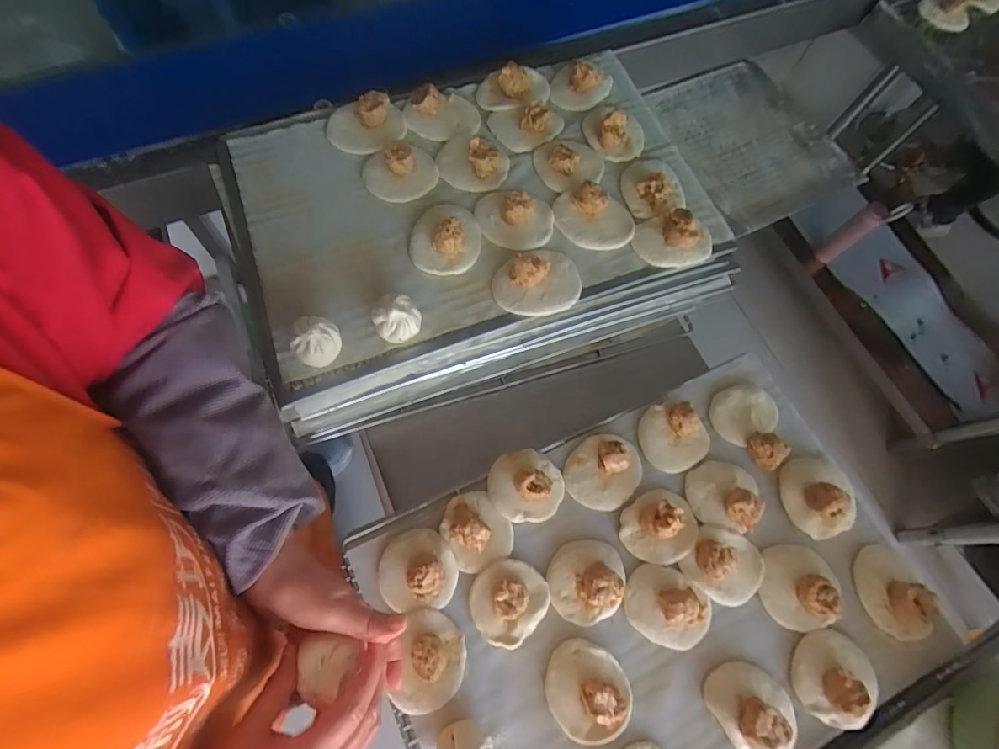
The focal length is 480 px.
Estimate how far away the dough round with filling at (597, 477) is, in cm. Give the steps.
Opposite edges: (562, 472), (642, 472)
Actual size ≈ 9.6 cm
Size in pixels = 642 − 562 = 80 px
Depth = focal length × actual size ÷ size in pixels = 480 × 9.6 ÷ 80 = 57.6 cm
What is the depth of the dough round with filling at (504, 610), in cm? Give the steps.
Opposite edges: (509, 558), (509, 650)
Actual size ≈ 10.0 cm
Size in pixels = 650 − 558 = 92 px
Depth = focal length × actual size ÷ size in pixels = 480 × 10.0 ÷ 92 = 52.2 cm
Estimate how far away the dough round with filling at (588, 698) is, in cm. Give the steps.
Opposite edges: (586, 640), (586, 745)
Actual size ≈ 10.8 cm
Size in pixels = 745 − 640 = 105 px
Depth = focal length × actual size ÷ size in pixels = 480 × 10.8 ÷ 105 = 49.4 cm
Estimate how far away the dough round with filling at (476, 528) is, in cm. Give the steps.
Opposite edges: (457, 494), (492, 562)
Actual size ≈ 8.7 cm
Size in pixels = √((492 − 457)² + (562 − 494)²) = 76 px
Depth = focal length × actual size ÷ size in pixels = 480 × 8.7 ÷ 76 = 54.9 cm
